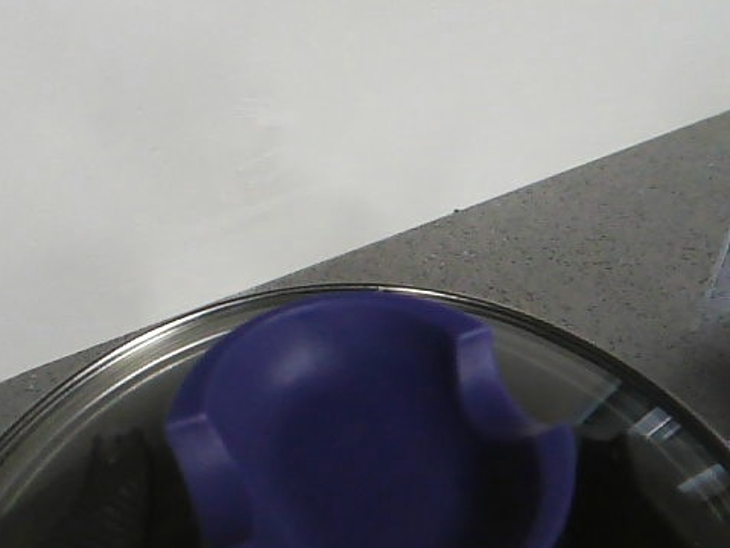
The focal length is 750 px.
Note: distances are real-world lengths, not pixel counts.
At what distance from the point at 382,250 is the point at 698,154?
272 millimetres

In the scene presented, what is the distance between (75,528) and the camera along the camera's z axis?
8.4 centimetres

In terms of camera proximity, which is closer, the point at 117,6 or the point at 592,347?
the point at 592,347

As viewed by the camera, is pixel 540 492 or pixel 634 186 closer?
pixel 540 492

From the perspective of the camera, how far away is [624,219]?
1.652ft

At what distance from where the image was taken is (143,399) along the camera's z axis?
19.6 centimetres

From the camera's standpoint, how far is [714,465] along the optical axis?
171 millimetres

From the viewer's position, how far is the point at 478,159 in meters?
0.490

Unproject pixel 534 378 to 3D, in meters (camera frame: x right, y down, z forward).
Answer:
(0.044, 0.027, 0.196)

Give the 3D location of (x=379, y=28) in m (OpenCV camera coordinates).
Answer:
(0.008, -0.128, 0.390)

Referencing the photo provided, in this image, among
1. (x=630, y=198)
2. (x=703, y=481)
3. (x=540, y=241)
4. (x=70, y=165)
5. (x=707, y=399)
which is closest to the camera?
(x=703, y=481)

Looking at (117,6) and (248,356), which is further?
(117,6)

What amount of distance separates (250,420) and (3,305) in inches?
11.30

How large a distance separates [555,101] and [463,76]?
3.61 inches

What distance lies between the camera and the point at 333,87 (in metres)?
0.395

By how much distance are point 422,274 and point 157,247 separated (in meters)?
0.157

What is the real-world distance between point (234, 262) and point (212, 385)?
1.026ft

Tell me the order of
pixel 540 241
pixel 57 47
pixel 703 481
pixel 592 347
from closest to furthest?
1. pixel 703 481
2. pixel 592 347
3. pixel 57 47
4. pixel 540 241

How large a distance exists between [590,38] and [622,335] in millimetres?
197

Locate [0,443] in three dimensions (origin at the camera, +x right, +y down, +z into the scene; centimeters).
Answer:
(-8.7, 4.0, 18.1)

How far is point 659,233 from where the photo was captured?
19.38 inches

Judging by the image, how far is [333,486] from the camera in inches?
4.49

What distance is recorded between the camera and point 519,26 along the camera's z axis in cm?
44.4
